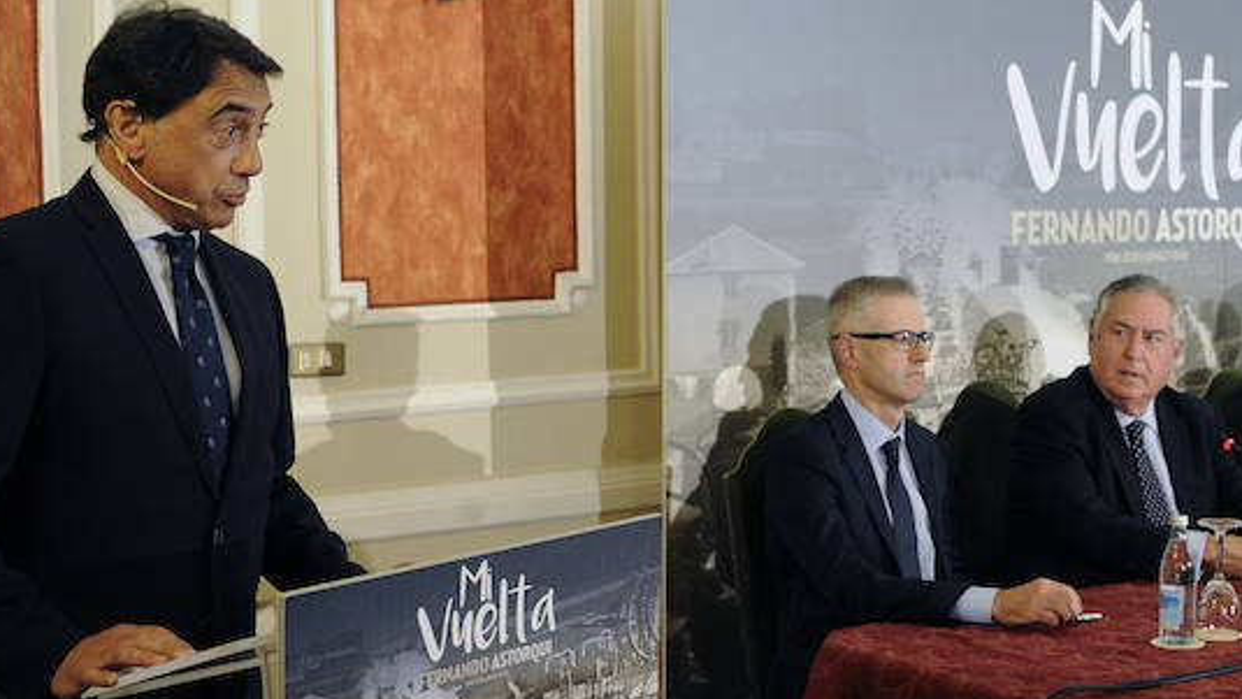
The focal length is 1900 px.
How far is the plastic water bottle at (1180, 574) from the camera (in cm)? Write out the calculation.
Opposite edges: (1178, 515), (1178, 650)
Physical size ≈ 21.5 cm
Apparent size = 650 - 515 = 135 px
Depth = focal length * physical size / apparent size = 1900 * 21.5 / 135 = 302.6 cm
